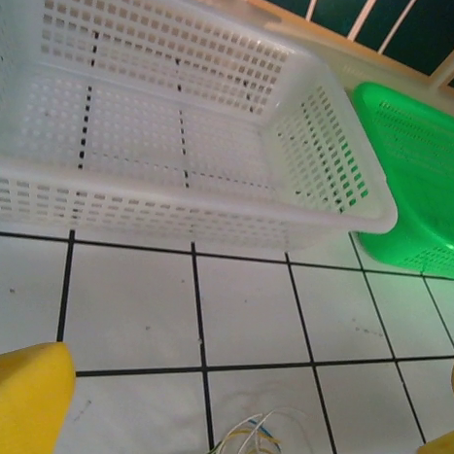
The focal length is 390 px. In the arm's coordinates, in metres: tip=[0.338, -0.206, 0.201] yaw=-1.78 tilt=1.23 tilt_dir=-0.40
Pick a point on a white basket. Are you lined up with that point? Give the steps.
White basket: at (129, 109)
Going straight down, the gripper lands: below the image
Error right in the image ~ -0.061 m
Error up in the image ~ 0.319 m
Image right, in the arm's axes = (cos(yaw), sin(yaw)) = (cos(-1.78), sin(-1.78)) = (-0.208, -0.978)
Image up, in the arm's axes = (-sin(yaw), cos(yaw)) = (0.978, -0.208)
Move = error right * image right + error up * image up = -0.061 * (-0.208, -0.978) + 0.319 * (0.978, -0.208) = (0.325, -0.007) m
Target = tip + move = (0.338, -0.206) + (0.325, -0.007) = (0.663, -0.213) m
Length of the move = sqrt(0.325**2 + (-0.007)**2) = 0.325 m
Lined up (within 0.02 m)? 0.325 >= 0.02, so no
